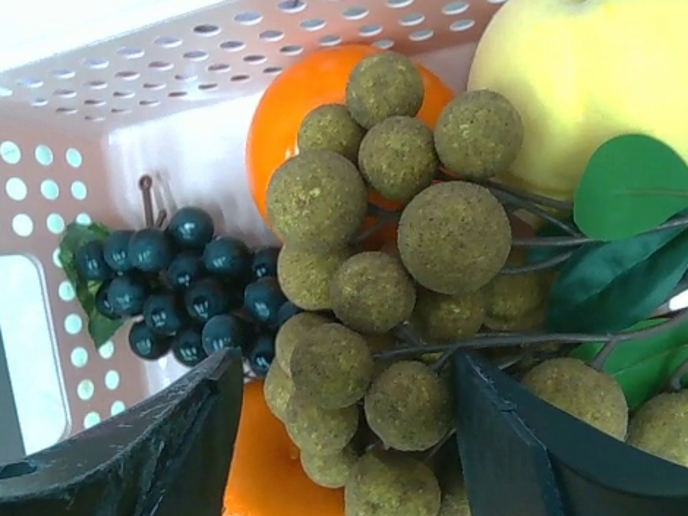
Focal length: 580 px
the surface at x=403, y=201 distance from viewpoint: 6 in
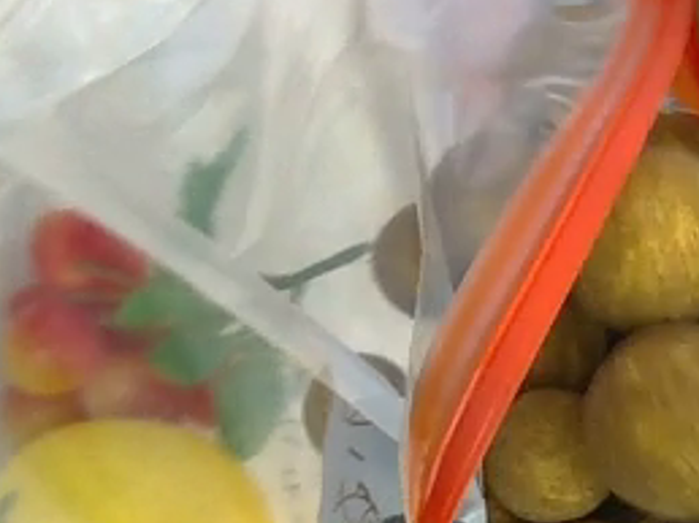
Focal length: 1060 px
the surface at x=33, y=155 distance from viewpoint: 13 in
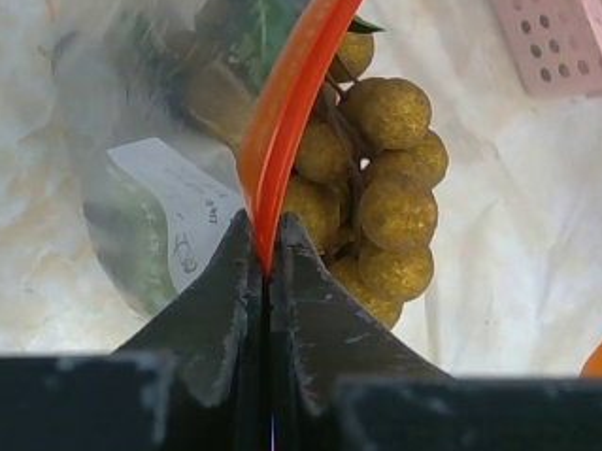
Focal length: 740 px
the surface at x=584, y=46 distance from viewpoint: 15 in
